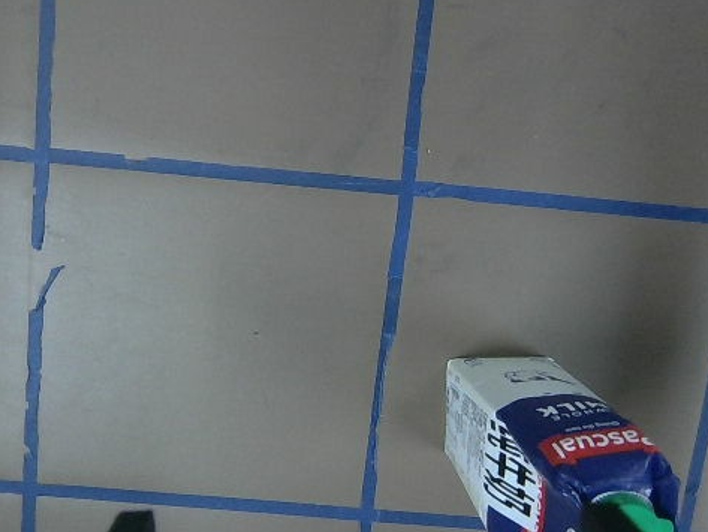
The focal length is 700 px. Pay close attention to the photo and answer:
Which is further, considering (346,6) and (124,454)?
(124,454)

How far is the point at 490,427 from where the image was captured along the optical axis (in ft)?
1.299

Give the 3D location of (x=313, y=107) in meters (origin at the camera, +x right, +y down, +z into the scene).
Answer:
(-0.027, -0.105, 0.459)

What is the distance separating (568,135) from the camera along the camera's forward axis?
0.475 meters

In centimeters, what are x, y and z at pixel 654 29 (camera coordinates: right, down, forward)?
(19.6, -15.5, 46.8)

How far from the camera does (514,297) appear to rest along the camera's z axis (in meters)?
0.490

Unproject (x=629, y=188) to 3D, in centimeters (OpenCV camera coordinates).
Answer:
(18.6, -5.3, 48.4)

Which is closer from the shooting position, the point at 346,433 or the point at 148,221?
the point at 148,221

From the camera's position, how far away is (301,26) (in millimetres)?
450

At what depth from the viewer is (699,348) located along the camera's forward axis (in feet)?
1.663

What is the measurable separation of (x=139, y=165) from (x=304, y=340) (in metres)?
0.163

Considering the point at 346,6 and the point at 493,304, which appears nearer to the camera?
the point at 346,6

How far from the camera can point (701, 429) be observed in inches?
20.35

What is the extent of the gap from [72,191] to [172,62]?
0.108m

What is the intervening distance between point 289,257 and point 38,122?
18.8 cm

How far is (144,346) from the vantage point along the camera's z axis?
18.70 inches

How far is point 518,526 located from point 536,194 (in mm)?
219

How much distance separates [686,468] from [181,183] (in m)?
0.415

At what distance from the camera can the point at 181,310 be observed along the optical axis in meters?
0.473

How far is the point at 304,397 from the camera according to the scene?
490mm

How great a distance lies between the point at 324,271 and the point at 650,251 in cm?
22.5
